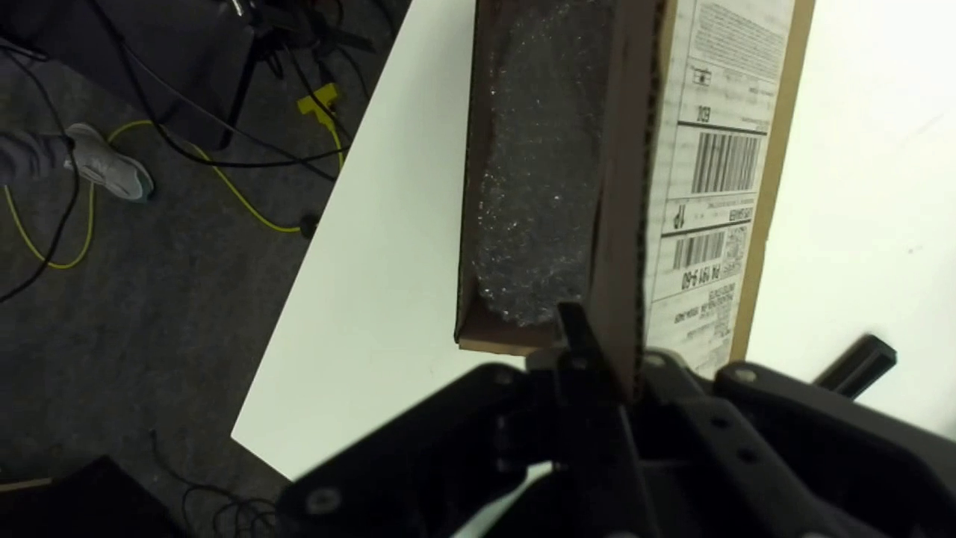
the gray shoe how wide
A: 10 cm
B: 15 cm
A
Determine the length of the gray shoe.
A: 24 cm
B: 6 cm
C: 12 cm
A
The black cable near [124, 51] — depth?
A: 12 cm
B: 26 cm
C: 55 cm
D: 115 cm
C
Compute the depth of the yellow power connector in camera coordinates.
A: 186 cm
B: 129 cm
B
